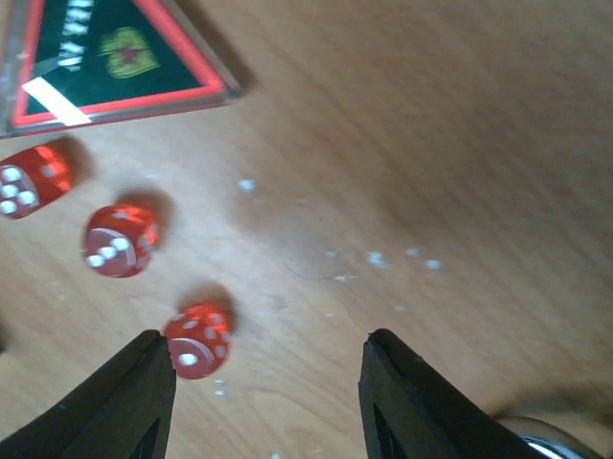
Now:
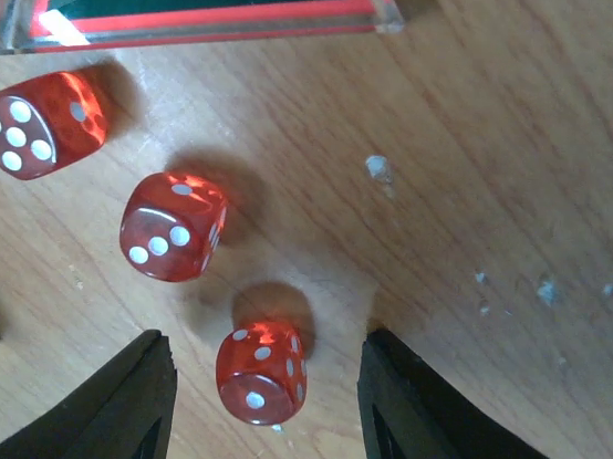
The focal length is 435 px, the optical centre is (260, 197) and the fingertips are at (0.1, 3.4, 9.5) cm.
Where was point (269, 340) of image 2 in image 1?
[198, 317]
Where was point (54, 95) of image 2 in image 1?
[33, 161]
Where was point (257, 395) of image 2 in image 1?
[188, 356]
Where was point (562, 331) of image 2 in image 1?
[393, 285]
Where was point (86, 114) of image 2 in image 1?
[55, 172]
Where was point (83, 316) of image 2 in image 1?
[67, 322]
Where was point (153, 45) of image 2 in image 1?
[94, 125]
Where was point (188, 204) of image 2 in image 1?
[125, 223]
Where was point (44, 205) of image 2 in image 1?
[32, 237]
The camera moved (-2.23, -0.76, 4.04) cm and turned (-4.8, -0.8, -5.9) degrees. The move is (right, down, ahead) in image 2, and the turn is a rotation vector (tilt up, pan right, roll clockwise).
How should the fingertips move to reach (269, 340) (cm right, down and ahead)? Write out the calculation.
In image 1: (198, 317)
Lens distortion: small
Without the rotation = (198, 317) rotated by (4.8, 0.8, 5.9) degrees = (195, 272)
Parallax in x = 195 − 269 = -74 px
Pixels from centre = 195 − 260 = -65 px
Depth = (focal length × move right − pixels from centre × move ahead) / parallax = (435 × (-2.23) − (-65) × 4.04) / (-74) = (-970.05 − (-262.6)) / (-74) = -707.45 / (-74) = 9.6 cm
Right of the camera = (x − centre x) × depth / focal length = (269 − 260) × 9.6 / 435 = 0.2 cm
Down from the camera = (y − centre y) × depth / focal length = (340 − 197) × 9.6 / 435 = 3.2 cm
From the fingertips = (right, down, depth) − fingertips = (0.2, 3.2, 9.6) − (0.1, 3.4, 9.5) = (0.1, -0.2, 0.1) cm
Between the fingers? yes
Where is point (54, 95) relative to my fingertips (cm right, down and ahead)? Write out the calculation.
In image 1: (33, 161)
Lens distortion: small, but the shift is too small to rely on once the turn is undone
Depth by eye ≈ 7.5 cm
Right of the camera = (x − centre x) × depth / focal length = (54 − 260) × 7.5 / 435 = -3.6 cm
Down from the camera = (y − centre y) × depth / focal length = (95 − 197) × 7.5 / 435 = -1.8 cm
From the fingertips = (right, down, depth) − fingertips = (-3.6, -1.8, 7.5) − (0.1, 3.4, 9.5) = (-3.7, -5.2, -2.0) cm
Between the fingers? no
